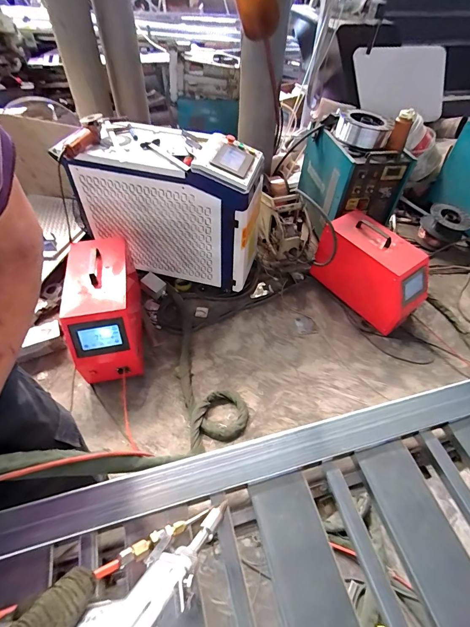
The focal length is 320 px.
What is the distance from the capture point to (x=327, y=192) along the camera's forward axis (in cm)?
190.0

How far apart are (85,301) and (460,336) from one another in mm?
1850

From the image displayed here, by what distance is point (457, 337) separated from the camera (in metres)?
1.68

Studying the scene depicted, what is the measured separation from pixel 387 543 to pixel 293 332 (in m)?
1.28

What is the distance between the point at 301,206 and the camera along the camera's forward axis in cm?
174.3

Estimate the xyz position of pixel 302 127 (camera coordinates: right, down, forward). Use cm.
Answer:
(53.7, -147.6, 254.1)

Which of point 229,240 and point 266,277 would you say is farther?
point 266,277

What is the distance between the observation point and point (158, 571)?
0.917 ft

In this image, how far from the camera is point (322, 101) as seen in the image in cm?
232.2

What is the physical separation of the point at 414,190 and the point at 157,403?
236.8cm

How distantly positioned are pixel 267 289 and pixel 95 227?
97.1 centimetres

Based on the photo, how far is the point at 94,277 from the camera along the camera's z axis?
4.308 feet

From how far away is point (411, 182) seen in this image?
7.918 ft

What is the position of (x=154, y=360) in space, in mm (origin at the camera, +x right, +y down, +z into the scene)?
(-380, 223, 1517)

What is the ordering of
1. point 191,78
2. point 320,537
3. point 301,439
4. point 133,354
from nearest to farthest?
point 320,537 < point 301,439 < point 133,354 < point 191,78

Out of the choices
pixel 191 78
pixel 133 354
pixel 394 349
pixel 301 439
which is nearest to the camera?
pixel 301 439

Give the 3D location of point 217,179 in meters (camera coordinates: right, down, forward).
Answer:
(-0.071, -0.543, 1.296)

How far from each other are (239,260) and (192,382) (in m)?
0.63

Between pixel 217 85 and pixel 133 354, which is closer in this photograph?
pixel 133 354

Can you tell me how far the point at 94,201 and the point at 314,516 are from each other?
153.8cm

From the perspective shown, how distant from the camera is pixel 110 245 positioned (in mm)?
1477

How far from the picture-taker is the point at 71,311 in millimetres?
1325

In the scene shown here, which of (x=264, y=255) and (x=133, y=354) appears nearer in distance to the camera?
(x=133, y=354)
